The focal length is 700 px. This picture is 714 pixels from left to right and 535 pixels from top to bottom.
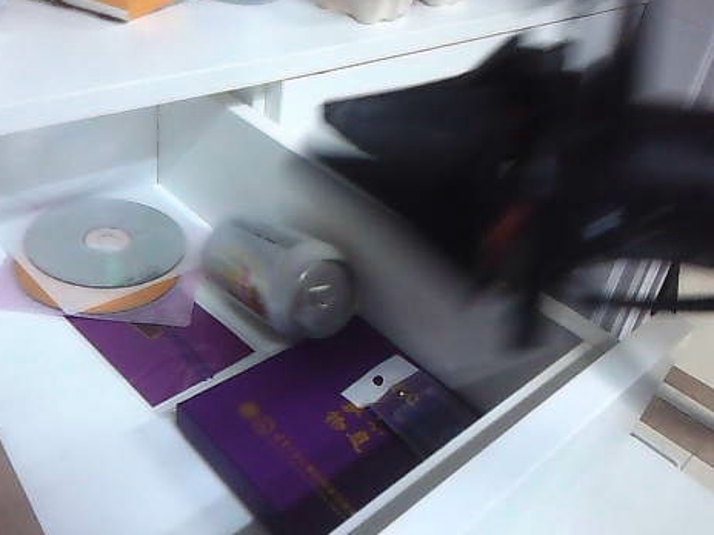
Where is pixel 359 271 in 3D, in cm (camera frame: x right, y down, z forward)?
(0.2, 0.3, 47.4)

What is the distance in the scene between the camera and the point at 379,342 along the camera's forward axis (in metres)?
0.467

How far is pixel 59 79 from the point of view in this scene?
412mm

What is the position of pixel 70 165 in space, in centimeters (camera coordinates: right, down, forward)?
(-22.9, -8.2, 55.3)

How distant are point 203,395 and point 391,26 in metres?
0.364

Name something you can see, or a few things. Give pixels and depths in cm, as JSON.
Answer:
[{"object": "silver compact disc", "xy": [105, 243], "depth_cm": 52.8}]

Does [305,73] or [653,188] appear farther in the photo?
[305,73]

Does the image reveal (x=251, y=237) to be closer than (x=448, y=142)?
No

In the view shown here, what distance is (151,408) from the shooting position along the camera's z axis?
414 millimetres

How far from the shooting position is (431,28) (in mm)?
618

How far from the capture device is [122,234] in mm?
541

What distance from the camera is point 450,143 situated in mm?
274

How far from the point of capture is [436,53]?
0.640 m

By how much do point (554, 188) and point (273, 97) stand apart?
311 mm

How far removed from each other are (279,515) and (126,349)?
0.545ft

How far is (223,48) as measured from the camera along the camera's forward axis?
19.56 inches

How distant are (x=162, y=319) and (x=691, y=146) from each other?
34.6 cm
